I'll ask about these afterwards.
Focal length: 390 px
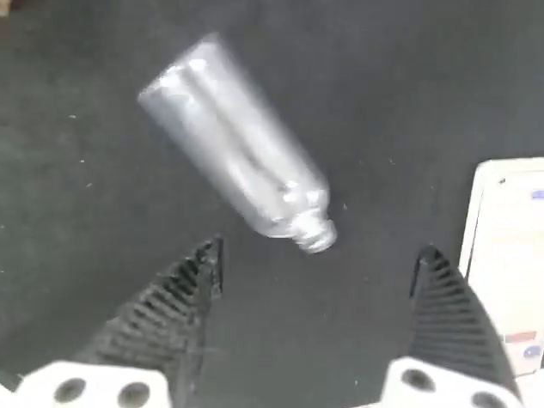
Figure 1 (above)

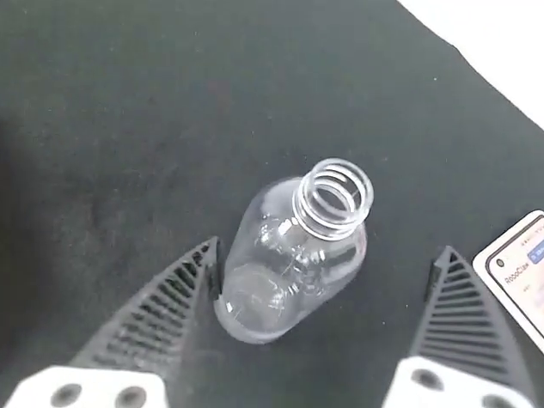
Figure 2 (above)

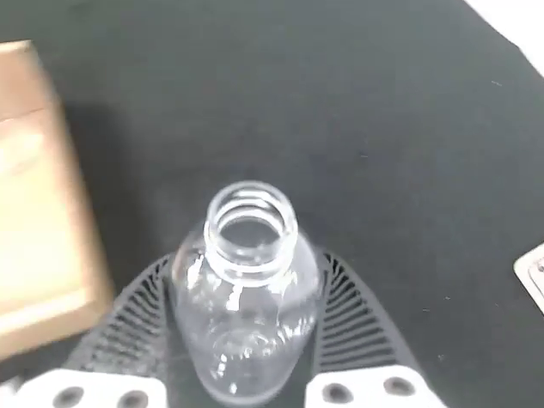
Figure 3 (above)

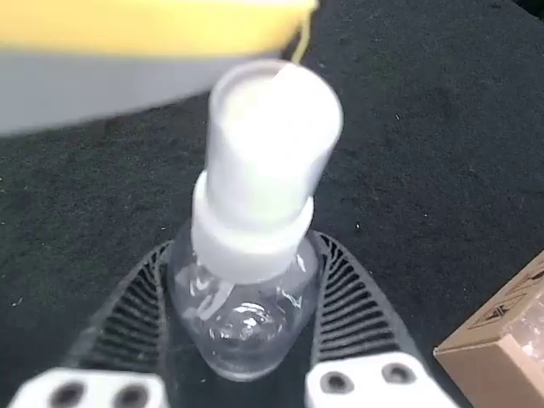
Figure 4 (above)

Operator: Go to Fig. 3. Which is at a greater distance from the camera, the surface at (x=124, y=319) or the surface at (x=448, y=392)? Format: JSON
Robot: {"result": "surface at (x=448, y=392)"}
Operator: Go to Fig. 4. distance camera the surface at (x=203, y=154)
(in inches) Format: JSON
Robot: {"result_in": 9.3}
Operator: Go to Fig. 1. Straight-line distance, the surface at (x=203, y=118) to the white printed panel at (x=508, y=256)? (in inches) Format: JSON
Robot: {"result_in": 7.9}
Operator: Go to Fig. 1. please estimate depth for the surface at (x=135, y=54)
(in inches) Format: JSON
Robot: {"result_in": 7.0}
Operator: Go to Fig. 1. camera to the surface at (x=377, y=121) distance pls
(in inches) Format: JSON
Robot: {"result_in": 8.1}
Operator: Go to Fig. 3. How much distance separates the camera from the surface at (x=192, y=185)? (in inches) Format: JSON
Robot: {"result_in": 9.3}
